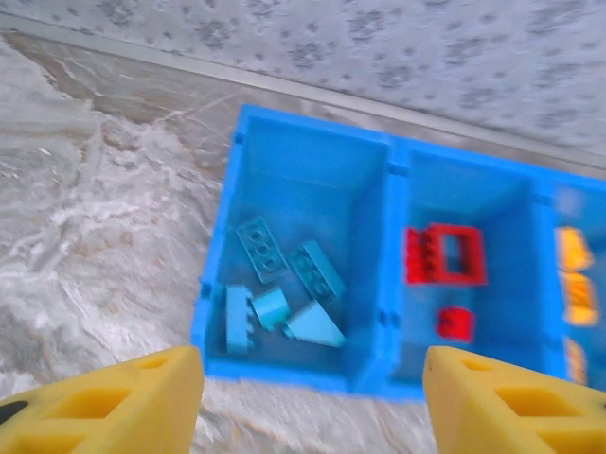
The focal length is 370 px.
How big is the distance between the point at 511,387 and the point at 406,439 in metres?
0.368

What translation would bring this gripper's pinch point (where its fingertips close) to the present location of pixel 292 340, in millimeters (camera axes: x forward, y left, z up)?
(290, 17, -81)

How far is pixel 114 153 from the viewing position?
42.0 cm

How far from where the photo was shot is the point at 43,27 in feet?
1.490

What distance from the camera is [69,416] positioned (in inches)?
2.54

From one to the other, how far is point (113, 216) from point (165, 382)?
0.377m

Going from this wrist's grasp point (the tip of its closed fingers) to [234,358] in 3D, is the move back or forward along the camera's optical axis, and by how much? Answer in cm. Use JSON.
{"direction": "forward", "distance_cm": 24.7}

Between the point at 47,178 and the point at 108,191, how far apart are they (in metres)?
0.065

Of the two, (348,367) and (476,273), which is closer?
(348,367)

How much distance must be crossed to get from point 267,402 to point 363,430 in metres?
0.102

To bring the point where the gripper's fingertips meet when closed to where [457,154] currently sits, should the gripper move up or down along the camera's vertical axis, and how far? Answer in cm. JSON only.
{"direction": "up", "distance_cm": 10.5}

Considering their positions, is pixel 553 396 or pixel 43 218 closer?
pixel 553 396

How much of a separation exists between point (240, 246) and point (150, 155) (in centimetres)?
15.4

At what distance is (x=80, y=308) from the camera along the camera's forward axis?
0.367 metres

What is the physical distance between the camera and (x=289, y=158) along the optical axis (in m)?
0.393

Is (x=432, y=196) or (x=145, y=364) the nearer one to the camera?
(x=145, y=364)

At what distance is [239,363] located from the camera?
1.069ft

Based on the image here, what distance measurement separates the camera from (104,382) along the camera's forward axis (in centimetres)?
7.1

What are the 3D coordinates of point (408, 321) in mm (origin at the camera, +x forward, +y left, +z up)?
(413, -112, -104)

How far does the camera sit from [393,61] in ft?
1.467

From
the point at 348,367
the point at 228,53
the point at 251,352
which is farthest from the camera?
the point at 228,53

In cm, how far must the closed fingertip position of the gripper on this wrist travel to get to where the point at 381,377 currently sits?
24.4

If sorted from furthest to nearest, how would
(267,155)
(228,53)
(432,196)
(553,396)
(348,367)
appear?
(228,53), (432,196), (267,155), (348,367), (553,396)

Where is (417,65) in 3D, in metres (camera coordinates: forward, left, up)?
(0.448, -0.133, 0.197)

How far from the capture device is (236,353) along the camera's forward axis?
348 millimetres

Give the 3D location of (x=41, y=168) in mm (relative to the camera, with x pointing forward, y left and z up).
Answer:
(402, 291, 64)

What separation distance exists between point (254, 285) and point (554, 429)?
0.351m
